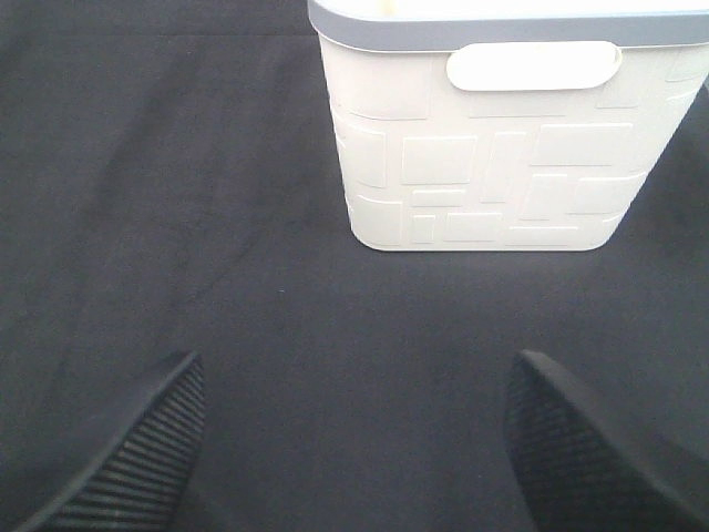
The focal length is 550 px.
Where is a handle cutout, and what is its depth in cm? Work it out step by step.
Pixel: (532, 65)
Edge pixels: (446, 68), (620, 65)
Size in the image = √((620 − 446)² + (68 − 65)²) = 174 px
Real size ≈ 9.7 cm
Depth = focal length × real size ÷ size in the image = 550 × 9.7 ÷ 174 = 30.7 cm
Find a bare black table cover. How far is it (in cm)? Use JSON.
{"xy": [167, 200], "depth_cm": 53.6}
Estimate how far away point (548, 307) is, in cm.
44.0
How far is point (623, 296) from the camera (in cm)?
44.5
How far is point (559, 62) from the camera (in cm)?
32.3
